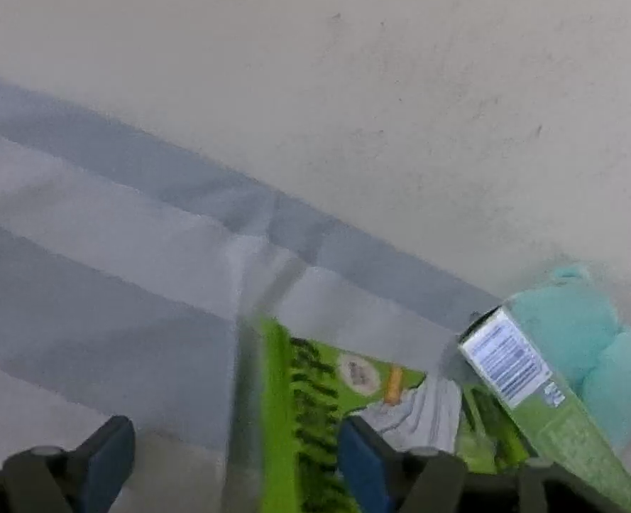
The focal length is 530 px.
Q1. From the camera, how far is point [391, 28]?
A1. about 0.247 metres

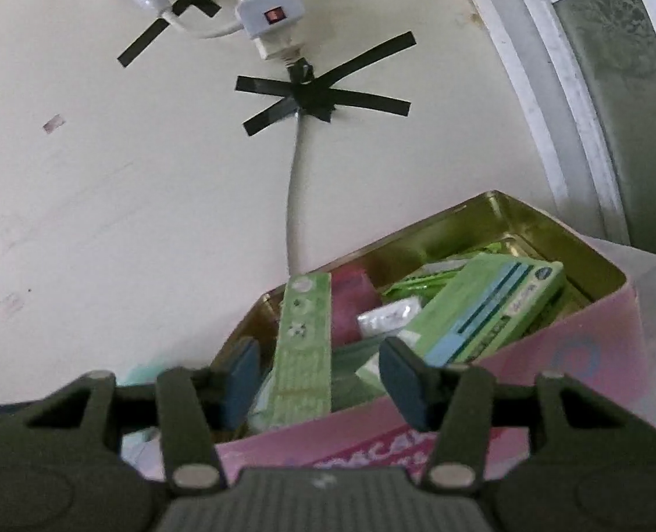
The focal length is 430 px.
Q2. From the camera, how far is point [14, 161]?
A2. about 0.451 metres

